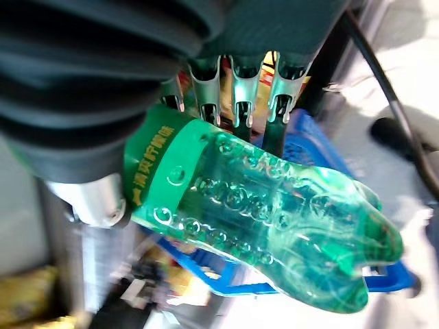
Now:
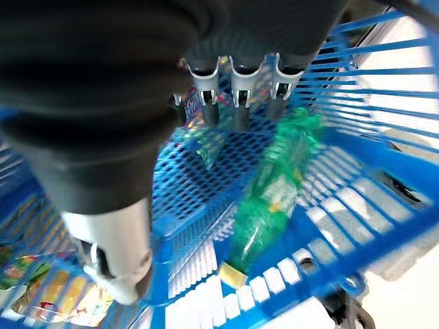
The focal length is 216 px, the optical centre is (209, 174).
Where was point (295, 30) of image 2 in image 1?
on the gripper
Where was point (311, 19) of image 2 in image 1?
on the gripper
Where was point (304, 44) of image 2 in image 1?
on the gripper
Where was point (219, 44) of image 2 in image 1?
on the gripper
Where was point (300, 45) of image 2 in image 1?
on the gripper
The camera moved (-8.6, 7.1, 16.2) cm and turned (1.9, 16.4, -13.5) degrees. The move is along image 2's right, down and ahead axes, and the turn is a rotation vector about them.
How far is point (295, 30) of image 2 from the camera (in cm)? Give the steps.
In image 1: it moves with the camera, so can't triangulate
Depth ≈ 7.0 cm
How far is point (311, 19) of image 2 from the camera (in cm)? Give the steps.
In image 1: it moves with the camera, so can't triangulate
Depth ≈ 6.7 cm
